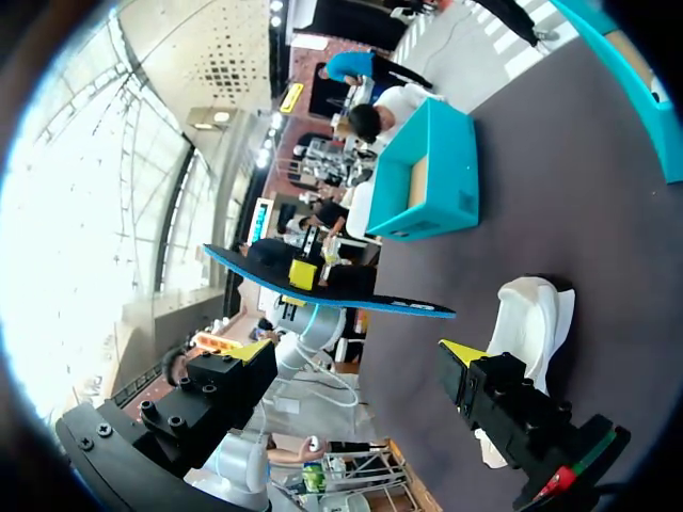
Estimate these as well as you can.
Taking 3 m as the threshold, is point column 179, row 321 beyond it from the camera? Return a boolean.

True

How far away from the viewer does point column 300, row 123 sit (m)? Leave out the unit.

5.69

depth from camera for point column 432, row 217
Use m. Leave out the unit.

0.44

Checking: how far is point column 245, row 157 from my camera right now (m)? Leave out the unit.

5.72

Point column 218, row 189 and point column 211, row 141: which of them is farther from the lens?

point column 218, row 189

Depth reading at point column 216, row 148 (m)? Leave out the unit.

4.91

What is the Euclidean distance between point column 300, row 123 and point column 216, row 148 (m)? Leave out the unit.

2.63

